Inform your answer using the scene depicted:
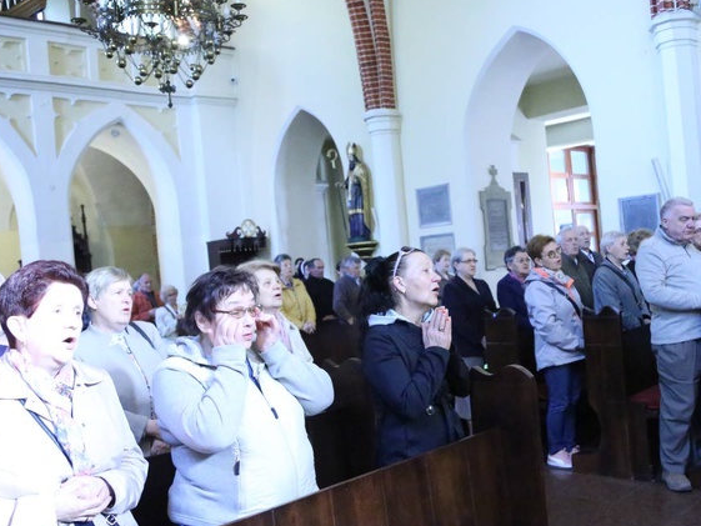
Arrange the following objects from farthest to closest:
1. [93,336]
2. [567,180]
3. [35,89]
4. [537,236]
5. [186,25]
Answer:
[567,180], [35,89], [186,25], [537,236], [93,336]

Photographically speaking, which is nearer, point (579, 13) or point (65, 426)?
point (65, 426)

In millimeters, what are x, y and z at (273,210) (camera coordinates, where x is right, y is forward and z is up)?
(-1207, 11530, 820)

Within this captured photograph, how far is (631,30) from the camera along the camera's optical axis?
718 cm

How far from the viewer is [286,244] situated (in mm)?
11532

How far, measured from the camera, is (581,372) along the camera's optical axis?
4.58 metres

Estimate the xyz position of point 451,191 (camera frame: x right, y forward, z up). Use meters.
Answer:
(1.27, 9.11, 0.89)

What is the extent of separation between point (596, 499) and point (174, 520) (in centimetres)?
264

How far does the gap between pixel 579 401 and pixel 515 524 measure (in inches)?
94.1

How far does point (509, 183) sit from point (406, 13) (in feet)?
8.38

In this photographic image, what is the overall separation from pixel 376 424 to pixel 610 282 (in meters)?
2.69

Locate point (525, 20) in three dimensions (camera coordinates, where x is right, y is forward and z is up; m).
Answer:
(1.96, 8.14, 2.72)

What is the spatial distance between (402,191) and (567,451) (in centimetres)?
562

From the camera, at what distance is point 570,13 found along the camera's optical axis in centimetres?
772

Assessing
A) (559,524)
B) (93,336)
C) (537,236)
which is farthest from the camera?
(537,236)

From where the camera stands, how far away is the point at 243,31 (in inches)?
457

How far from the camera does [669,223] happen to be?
3.79m

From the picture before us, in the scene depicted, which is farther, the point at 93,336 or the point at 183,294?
the point at 183,294

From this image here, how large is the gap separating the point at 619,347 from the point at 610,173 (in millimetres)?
3845

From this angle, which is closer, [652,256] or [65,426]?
[65,426]

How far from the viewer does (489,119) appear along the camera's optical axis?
29.8ft

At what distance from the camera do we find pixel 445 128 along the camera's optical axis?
9.12 m

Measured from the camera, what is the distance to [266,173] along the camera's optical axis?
11.5m
